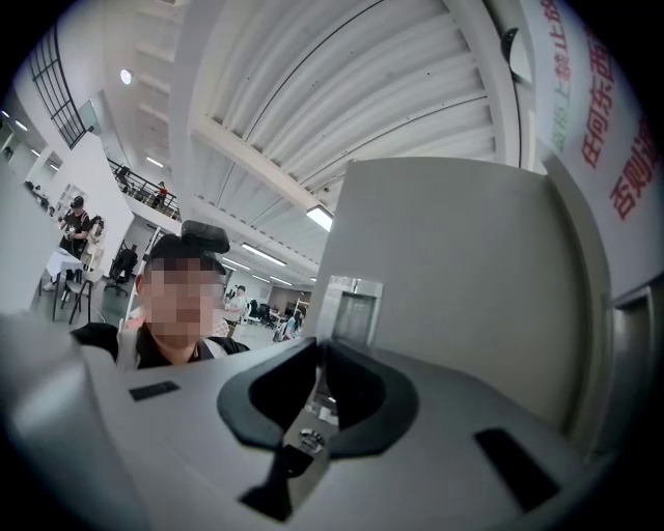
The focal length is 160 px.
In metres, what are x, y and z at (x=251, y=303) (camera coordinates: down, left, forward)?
(1.066, 2.101, 4.058)

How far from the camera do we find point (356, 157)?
1209 millimetres

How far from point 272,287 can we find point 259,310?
0.78 m

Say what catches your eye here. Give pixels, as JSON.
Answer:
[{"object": "small round metal lock knob", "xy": [310, 439]}]

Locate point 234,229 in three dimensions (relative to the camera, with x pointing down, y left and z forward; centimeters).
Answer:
(-71.6, 187.1, 288.6)

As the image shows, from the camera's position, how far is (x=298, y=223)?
2.46 m

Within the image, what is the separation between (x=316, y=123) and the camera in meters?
0.99

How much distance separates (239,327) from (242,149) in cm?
453.2

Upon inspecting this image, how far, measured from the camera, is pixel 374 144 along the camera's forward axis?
1054 mm

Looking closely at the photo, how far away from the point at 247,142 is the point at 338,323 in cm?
186.5

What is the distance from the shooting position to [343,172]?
1402 mm

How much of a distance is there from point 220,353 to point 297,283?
398.2 centimetres

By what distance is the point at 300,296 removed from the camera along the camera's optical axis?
4.38 m

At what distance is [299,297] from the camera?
436.3 cm

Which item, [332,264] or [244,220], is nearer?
[332,264]

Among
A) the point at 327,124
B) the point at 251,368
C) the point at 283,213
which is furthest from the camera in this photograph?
the point at 283,213

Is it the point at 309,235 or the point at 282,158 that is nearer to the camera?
the point at 282,158

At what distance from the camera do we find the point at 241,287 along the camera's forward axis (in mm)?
3959
